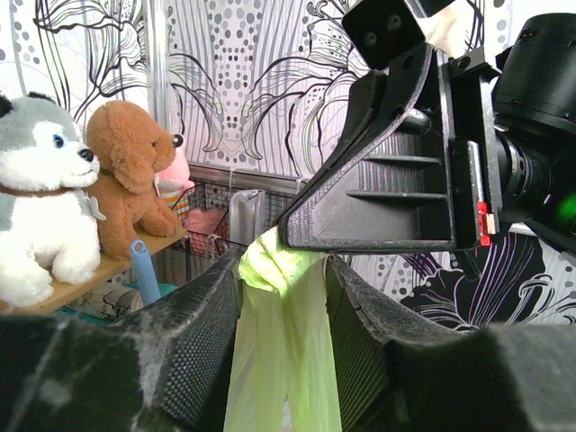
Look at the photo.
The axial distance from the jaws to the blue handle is 16.0 centimeters.
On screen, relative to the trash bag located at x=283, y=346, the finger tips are higher.
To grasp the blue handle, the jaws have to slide left.
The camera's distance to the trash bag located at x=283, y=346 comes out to 12.9 centimeters.
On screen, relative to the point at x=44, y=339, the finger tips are higher.
